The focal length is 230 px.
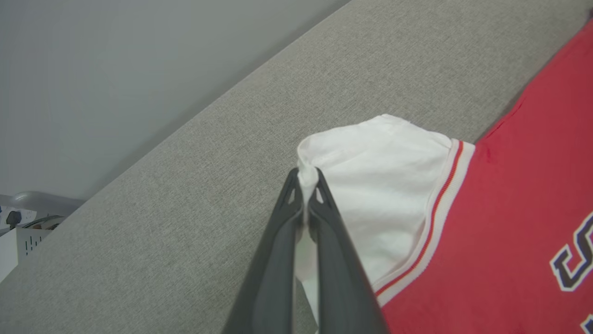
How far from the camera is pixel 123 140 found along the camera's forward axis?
421 mm

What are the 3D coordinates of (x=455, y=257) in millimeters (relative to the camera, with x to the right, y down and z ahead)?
(101, 62, 139)

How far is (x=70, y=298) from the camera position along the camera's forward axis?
0.18m

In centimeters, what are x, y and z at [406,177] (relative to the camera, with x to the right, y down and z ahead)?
(7.2, 1.2, 14.6)

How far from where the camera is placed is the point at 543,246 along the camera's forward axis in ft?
0.45

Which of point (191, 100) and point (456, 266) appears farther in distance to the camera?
point (191, 100)

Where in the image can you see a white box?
(18, 241)

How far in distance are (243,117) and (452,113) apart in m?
0.18

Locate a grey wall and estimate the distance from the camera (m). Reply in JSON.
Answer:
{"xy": [116, 69], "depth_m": 0.328}

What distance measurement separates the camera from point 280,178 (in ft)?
0.60

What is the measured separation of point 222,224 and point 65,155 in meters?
0.40

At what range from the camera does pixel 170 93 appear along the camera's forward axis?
1.327 ft

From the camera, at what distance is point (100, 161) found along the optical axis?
42.5 centimetres

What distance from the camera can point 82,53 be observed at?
11.28 inches

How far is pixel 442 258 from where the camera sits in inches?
5.48

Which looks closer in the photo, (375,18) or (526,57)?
(526,57)

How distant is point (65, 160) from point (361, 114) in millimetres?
503

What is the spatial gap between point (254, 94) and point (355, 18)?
5.80 inches

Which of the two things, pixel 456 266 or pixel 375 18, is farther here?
pixel 375 18
